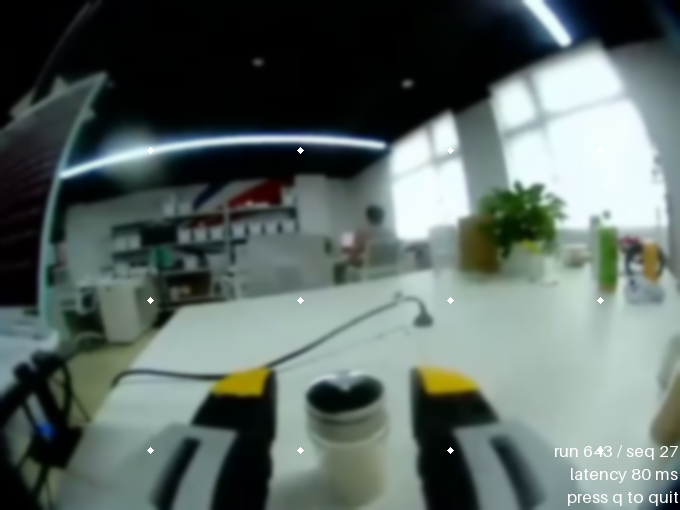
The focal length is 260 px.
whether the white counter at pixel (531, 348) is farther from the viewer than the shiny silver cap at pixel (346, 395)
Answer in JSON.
{"estimate": true}
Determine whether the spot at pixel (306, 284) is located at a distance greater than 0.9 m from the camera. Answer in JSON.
{"estimate": true}
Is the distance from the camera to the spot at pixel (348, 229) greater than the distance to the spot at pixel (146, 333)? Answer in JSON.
{"estimate": true}
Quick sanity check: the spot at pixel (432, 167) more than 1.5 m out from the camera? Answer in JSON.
{"estimate": true}
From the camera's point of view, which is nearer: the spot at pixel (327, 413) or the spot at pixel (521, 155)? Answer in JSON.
{"estimate": "spot at pixel (327, 413)"}
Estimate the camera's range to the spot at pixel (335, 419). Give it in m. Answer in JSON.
{"estimate_m": 0.10}
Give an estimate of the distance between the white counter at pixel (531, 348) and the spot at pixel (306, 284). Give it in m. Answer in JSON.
{"estimate_m": 1.18}
